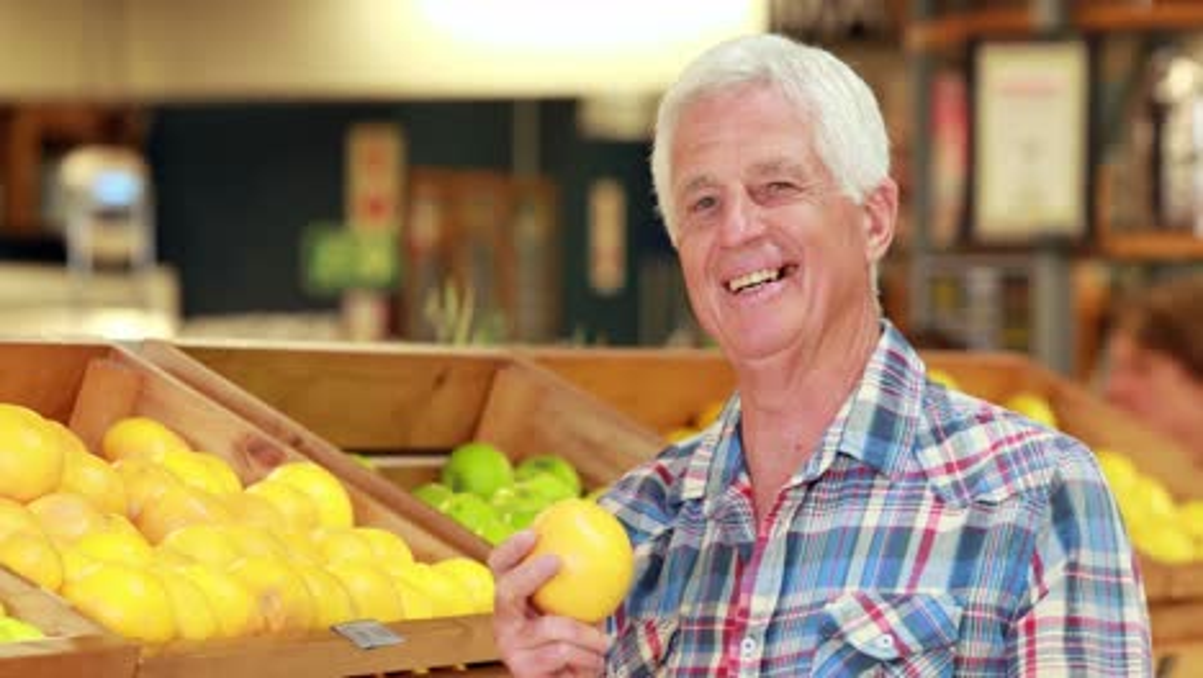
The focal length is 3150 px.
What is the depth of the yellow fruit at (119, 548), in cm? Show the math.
Edge pixels: (75, 544), (153, 554)
Real size ≈ 9.0 cm
Size in pixels = √((153 − 75)² + (554 − 544)²) = 79 px
Depth = focal length × real size / size in pixels = 3150 × 9.0 / 79 = 358.9 cm
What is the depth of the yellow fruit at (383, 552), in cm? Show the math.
Edge pixels: (363, 526), (397, 573)
Real size ≈ 7.5 cm
Size in pixels = √((397 − 363)² + (573 − 526)²) = 58 px
Depth = focal length × real size / size in pixels = 3150 × 7.5 / 58 = 407.3 cm
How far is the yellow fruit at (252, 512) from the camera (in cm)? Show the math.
Edge pixels: (225, 500), (286, 521)
Real size ≈ 8.3 cm
Size in pixels = √((286 − 225)² + (521 − 500)²) = 65 px
Depth = focal length × real size / size in pixels = 3150 × 8.3 / 65 = 402.2 cm
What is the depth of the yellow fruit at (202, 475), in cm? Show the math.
Edge pixels: (165, 457), (243, 488)
Real size ≈ 11.1 cm
Size in pixels = √((243 − 165)² + (488 − 457)²) = 84 px
Depth = focal length × real size / size in pixels = 3150 × 11.1 / 84 = 416.2 cm
